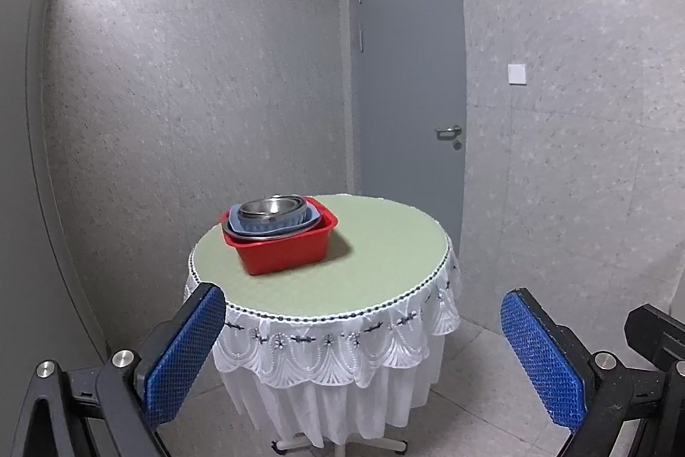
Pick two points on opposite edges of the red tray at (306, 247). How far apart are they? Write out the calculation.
Physical size ≈ 21.6 cm
Opposite edges: (239, 257), (337, 219)
Size in the image = √((337 − 239)² + (257 − 219)²) = 105 px
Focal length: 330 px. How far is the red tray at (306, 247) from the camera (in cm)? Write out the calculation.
Distance = focal length × physical size / size in the image = 330 × 21.6 / 105 = 67.9 cm
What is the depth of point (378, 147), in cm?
210.0
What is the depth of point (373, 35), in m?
1.926
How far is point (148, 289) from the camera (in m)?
1.462
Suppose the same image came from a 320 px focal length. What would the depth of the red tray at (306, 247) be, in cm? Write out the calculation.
Distance = focal length × physical size / size in the image = 320 × 21.6 / 105 = 65.8 cm
